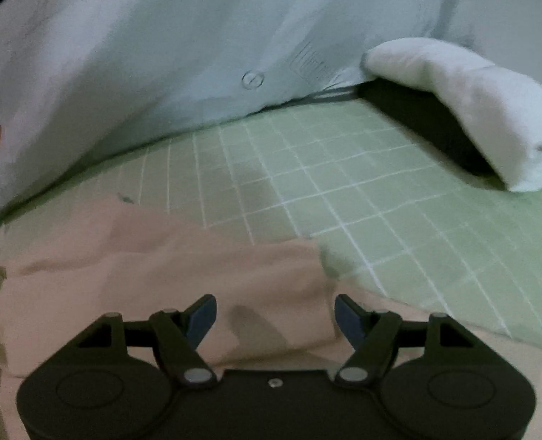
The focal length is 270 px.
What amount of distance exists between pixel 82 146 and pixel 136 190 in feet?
0.468

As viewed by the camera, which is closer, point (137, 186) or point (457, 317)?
point (457, 317)

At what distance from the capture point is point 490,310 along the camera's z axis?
14.4 cm

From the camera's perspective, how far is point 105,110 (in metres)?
0.296

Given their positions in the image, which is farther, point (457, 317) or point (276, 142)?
point (276, 142)

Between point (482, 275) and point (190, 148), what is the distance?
14.39 inches

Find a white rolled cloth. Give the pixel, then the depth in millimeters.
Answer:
(469, 103), 184 millimeters

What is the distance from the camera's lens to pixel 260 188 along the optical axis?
270 millimetres

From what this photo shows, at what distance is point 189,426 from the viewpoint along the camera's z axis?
0.037 metres

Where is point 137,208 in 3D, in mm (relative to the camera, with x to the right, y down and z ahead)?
(-150, -14, 274)

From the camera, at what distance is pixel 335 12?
28.8 centimetres

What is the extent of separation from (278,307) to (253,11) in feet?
1.125

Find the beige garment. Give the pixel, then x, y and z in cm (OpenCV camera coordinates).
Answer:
(147, 271), at (-10.6, 4.3, 21.0)

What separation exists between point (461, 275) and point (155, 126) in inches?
16.27

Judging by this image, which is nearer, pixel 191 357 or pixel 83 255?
pixel 191 357

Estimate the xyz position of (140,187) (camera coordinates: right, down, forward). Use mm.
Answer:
(-161, -41, 301)

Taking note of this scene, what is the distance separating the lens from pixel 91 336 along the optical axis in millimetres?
66

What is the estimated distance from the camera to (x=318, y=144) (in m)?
0.318

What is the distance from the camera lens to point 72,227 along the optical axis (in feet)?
0.890

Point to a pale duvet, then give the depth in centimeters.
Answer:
[165, 57], 27.9 centimeters
